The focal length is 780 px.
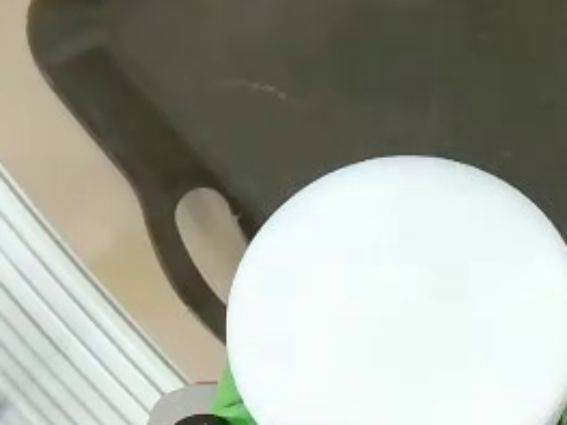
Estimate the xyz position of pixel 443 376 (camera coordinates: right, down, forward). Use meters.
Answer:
(0.021, 0.022, 0.103)

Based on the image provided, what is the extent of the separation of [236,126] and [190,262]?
0.195ft

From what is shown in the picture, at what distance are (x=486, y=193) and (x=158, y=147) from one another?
236 mm

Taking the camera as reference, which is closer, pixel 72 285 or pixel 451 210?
pixel 451 210

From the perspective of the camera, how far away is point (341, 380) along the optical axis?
0.347 feet

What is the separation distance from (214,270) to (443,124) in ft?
0.396

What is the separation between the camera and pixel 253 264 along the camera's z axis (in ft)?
0.374

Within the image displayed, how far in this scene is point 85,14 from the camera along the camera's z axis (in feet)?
1.020

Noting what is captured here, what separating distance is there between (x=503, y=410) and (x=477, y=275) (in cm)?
1.9

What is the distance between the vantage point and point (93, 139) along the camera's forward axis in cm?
31.9

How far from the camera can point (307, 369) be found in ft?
0.352

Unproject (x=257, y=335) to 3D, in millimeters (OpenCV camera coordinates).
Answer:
(-4, 17, 110)

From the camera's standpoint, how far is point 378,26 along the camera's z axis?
27.8 centimetres

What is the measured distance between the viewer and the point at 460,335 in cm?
10.4

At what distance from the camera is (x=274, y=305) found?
0.363ft

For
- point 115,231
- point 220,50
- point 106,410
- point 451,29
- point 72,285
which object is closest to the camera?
point 451,29

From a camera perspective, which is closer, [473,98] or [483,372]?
[483,372]

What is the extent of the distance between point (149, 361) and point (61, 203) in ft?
0.878

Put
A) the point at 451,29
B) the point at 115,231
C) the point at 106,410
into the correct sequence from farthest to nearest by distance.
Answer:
the point at 106,410 → the point at 115,231 → the point at 451,29

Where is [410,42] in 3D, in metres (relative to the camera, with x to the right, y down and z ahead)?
(0.045, -0.062, 0.276)

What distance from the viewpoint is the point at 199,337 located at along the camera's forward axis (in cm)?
38.5

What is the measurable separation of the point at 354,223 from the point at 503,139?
185mm
